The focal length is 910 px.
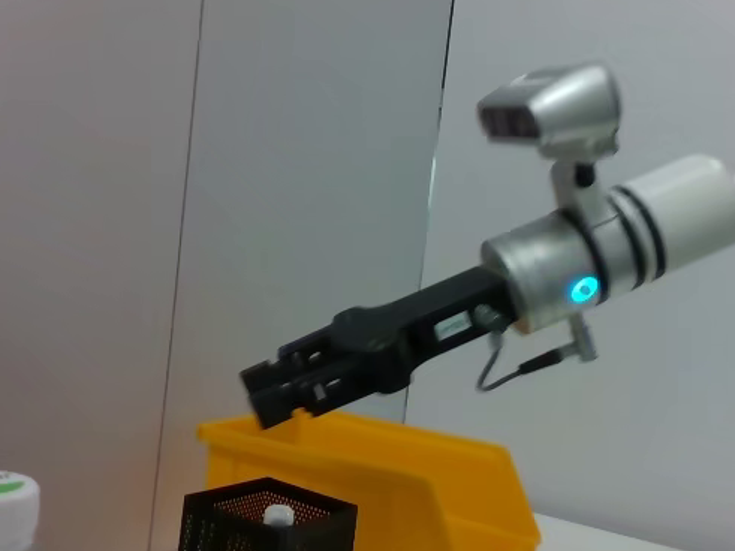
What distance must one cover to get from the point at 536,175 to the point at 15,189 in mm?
589

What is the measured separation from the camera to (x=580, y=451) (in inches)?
38.10

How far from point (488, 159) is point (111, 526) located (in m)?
0.571

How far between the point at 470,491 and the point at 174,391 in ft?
0.782

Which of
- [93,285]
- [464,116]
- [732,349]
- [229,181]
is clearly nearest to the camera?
[93,285]

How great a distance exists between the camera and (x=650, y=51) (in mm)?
942

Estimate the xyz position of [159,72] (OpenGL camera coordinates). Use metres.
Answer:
(-0.146, 0.142, -0.650)

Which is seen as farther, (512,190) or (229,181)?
(512,190)

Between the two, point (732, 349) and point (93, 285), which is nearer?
point (93, 285)

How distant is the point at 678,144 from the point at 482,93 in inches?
8.64

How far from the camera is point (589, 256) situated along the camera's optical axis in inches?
20.29

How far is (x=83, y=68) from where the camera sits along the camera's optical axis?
23.27 inches

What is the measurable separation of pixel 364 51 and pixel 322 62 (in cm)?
7.5

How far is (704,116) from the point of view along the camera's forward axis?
0.918 metres

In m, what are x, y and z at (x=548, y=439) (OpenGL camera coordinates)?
(0.197, -0.178, -0.983)

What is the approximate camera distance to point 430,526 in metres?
0.560

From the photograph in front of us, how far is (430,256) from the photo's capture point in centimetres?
104.5

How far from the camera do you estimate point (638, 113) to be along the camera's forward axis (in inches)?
37.20

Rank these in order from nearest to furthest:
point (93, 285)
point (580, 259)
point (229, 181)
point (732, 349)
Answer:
point (580, 259) → point (93, 285) → point (229, 181) → point (732, 349)

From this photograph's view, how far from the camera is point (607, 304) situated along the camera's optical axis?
0.957m

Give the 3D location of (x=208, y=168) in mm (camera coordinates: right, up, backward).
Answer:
(-122, 82, -706)

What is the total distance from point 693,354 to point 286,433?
1.445 ft

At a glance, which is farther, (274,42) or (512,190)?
(512,190)
